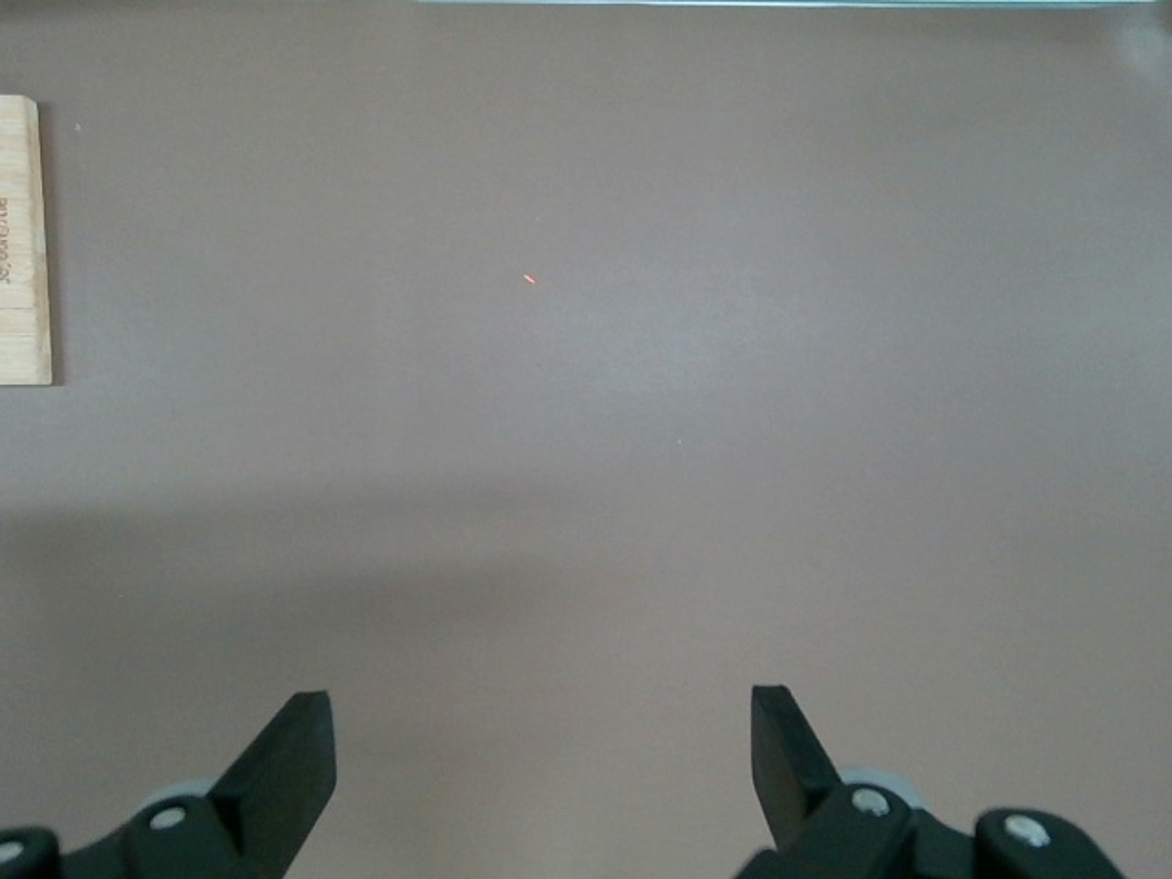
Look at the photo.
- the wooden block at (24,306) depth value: 23 in
